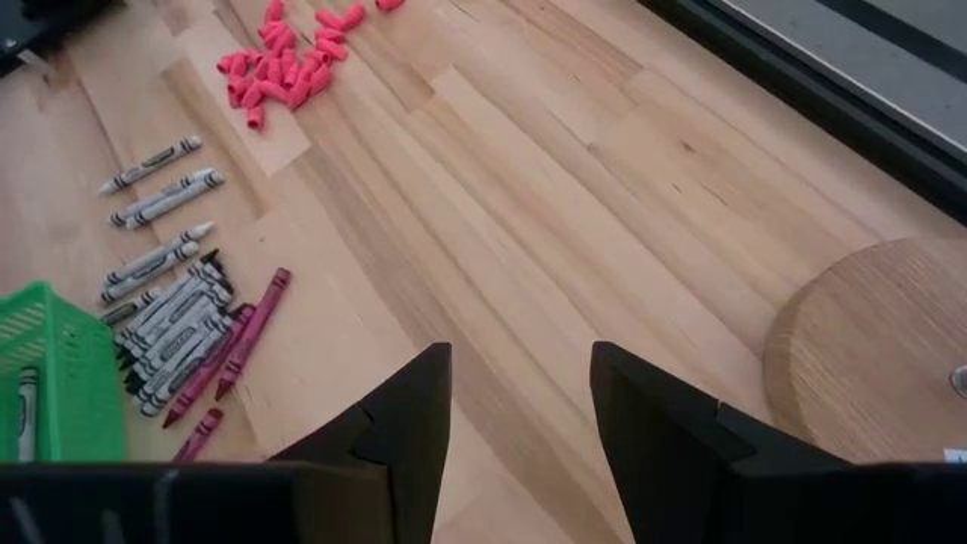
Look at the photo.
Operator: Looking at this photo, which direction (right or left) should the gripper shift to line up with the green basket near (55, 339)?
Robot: left
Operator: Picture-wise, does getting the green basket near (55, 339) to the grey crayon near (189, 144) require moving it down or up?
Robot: up
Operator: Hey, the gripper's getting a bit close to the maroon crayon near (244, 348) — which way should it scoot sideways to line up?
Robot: left
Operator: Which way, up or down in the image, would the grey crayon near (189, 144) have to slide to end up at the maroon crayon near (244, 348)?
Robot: down
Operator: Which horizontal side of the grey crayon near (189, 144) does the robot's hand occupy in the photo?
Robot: right
